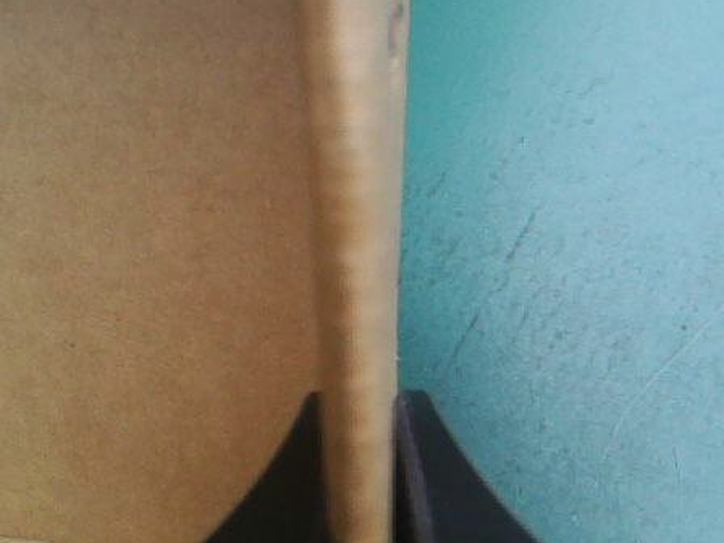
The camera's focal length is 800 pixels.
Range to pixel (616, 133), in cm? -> 37.5 cm
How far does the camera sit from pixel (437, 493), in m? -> 0.091 m
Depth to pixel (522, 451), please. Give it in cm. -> 34.5 cm
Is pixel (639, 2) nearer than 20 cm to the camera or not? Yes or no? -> no
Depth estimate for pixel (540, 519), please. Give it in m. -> 0.337 m
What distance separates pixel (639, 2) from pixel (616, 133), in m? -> 0.071 m
